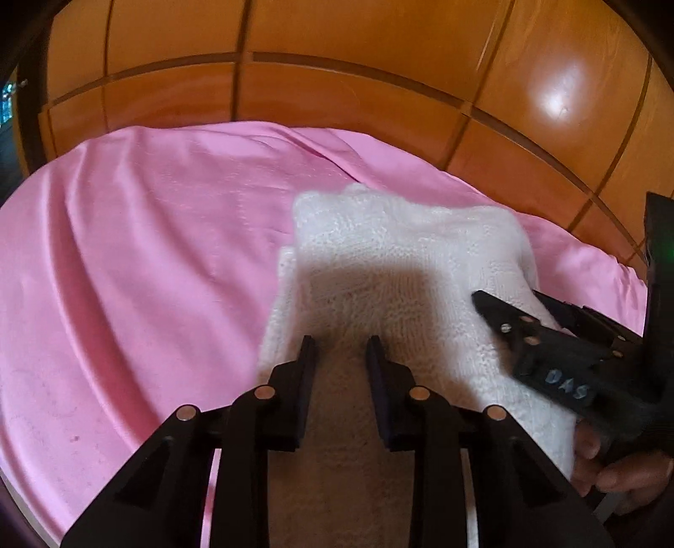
What is the true 3D distance from the point at column 528, row 113 to the point at column 260, row 198? No need to be exact.
=> 48 cm
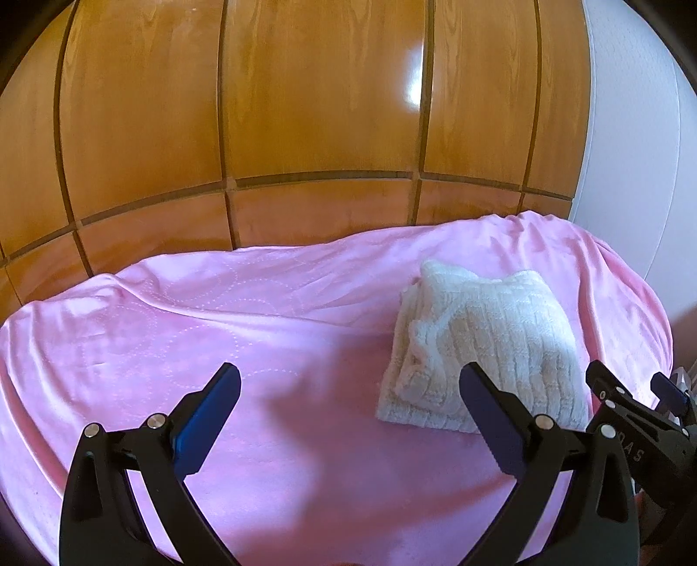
What is the true 3D distance from the point at column 304, row 75 to the point at column 359, row 316? No need to be exact.
=> 42 cm
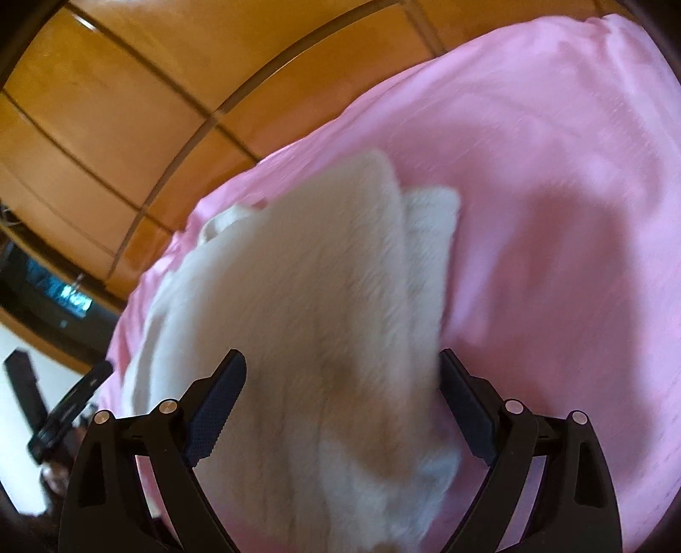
What is the true 3D distance from the point at column 299, row 201 to the point at column 243, row 180? No need to be exact.
=> 32 cm
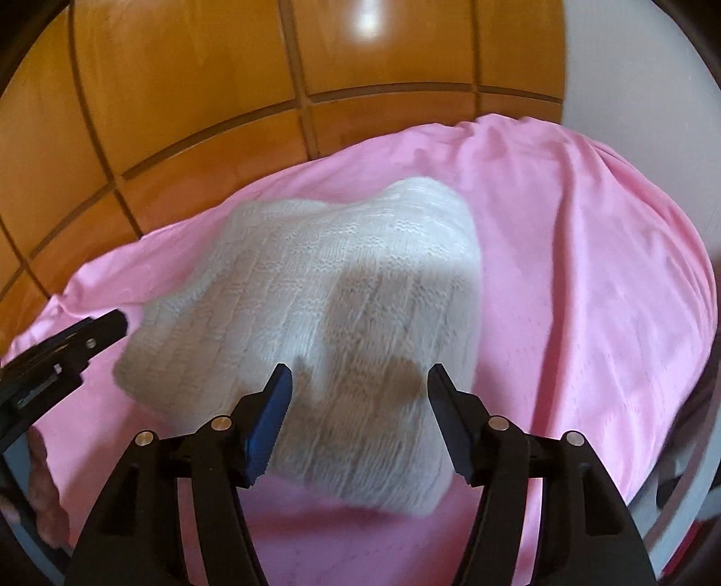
What is the true 3D distance from the point at column 310, row 258 to the point at column 134, row 296? No need to be exact.
=> 30 cm
